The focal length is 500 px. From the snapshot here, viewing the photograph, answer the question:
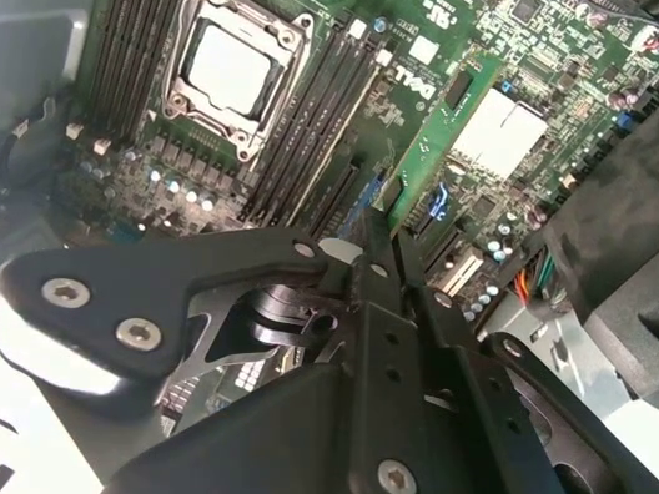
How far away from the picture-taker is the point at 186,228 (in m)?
0.376

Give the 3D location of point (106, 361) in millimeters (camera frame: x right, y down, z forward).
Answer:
(-31, 16, 69)

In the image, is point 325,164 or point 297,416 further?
point 325,164

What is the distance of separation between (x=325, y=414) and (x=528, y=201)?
27.7cm

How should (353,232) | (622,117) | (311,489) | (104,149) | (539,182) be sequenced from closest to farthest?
1. (311,489)
2. (353,232)
3. (622,117)
4. (539,182)
5. (104,149)

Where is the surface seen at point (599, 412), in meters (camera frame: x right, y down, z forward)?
(0.123, 0.075, 0.216)

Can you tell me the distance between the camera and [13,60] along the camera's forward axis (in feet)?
0.909

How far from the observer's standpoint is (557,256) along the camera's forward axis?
0.269 meters

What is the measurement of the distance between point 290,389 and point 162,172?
0.304m

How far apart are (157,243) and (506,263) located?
0.922 feet

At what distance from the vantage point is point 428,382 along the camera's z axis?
0.109 metres

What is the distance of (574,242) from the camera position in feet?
0.846

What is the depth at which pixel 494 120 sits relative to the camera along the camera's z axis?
29.1 cm

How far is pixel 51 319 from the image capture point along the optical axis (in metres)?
0.070

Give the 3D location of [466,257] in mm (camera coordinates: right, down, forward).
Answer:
(93, 7, 334)

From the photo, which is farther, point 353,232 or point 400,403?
point 353,232

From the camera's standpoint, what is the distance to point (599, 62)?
27.3 centimetres

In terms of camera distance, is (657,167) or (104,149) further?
(104,149)

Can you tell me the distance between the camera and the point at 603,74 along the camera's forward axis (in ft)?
0.901

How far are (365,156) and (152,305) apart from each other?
0.847ft

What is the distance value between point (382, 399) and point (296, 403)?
1.4 centimetres

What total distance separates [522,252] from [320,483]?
0.282 m

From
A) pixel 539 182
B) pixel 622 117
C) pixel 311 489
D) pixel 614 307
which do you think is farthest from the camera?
pixel 539 182
